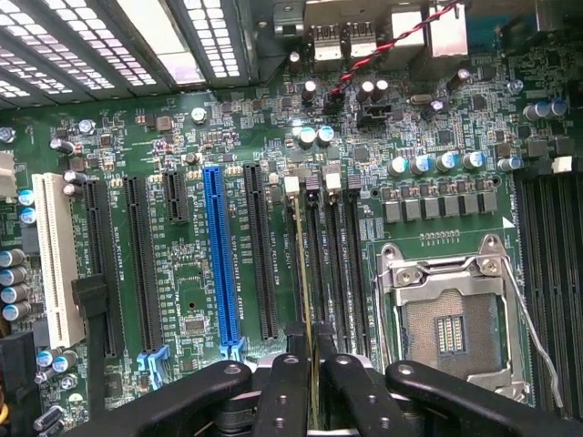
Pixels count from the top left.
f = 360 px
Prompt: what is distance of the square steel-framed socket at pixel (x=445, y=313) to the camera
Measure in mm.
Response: About 190 millimeters.

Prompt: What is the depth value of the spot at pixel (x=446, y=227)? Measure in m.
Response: About 0.193 meters.

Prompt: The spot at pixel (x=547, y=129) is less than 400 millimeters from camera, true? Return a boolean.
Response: True

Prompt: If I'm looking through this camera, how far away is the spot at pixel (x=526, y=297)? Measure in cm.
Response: About 19.5 centimeters.

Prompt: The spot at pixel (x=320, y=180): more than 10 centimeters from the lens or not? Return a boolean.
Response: True

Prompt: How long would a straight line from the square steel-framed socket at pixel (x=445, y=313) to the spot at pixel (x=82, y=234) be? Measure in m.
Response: About 0.197 meters.

